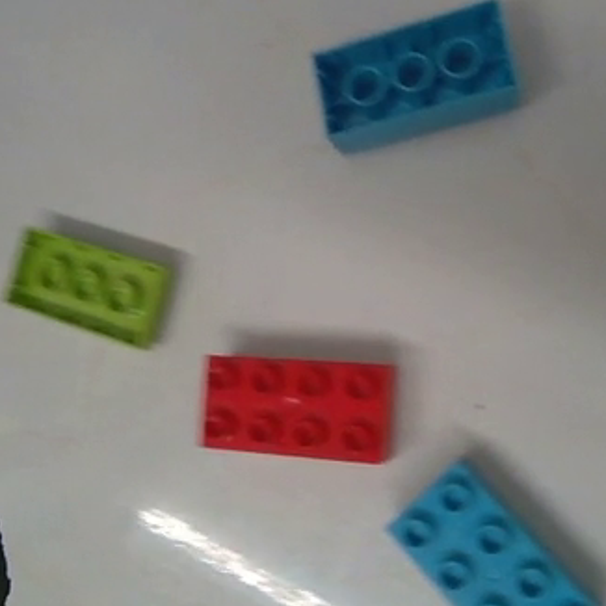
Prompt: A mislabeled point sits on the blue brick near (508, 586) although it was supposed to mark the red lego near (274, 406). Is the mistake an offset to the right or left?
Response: right

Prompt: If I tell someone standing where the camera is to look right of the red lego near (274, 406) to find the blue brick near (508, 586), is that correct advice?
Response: yes

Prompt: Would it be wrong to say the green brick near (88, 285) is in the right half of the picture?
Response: yes

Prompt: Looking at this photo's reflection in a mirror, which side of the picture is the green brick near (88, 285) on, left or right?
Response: right

